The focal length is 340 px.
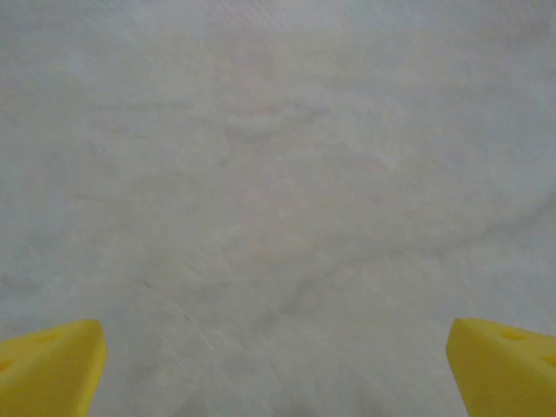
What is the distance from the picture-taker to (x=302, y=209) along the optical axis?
0.20 meters

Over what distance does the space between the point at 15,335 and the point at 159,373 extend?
7.5 cm

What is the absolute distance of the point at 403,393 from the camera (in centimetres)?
14.5

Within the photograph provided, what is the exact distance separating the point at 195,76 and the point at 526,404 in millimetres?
277

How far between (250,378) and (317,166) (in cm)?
12.8

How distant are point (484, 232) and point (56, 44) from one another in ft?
1.22

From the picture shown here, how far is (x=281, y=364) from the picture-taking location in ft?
0.50

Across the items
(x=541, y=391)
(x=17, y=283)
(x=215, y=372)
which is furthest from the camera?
(x=17, y=283)

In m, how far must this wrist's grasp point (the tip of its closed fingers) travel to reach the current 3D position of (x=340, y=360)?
0.07

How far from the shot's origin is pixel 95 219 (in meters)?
0.20

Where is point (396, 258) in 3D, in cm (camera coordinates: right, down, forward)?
(6.5, 2.6, 18.0)

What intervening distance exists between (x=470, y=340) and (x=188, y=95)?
0.790 ft

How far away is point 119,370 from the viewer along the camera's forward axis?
0.15m

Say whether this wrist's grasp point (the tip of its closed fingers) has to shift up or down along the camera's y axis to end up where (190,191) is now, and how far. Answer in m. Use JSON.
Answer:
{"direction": "up", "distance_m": 0.046}

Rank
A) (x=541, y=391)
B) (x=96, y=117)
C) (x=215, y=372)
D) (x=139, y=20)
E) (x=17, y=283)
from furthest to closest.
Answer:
1. (x=139, y=20)
2. (x=96, y=117)
3. (x=17, y=283)
4. (x=215, y=372)
5. (x=541, y=391)

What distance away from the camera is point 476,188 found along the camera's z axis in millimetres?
204

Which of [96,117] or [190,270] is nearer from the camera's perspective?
[190,270]

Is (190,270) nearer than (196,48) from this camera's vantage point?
Yes

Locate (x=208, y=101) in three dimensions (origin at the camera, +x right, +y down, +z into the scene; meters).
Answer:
(-0.048, -0.081, 0.256)

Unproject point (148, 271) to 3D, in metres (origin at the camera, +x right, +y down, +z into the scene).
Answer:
(-0.065, 0.033, 0.179)

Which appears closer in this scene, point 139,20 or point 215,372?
point 215,372

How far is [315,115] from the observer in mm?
244

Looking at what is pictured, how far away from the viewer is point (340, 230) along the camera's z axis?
7.50 inches

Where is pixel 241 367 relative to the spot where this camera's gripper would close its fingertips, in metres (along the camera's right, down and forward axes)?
(-0.015, 0.036, 0.059)

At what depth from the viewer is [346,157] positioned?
0.723 feet

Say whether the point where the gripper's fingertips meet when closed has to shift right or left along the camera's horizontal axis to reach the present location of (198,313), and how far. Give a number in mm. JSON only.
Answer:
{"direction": "left", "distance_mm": 37}
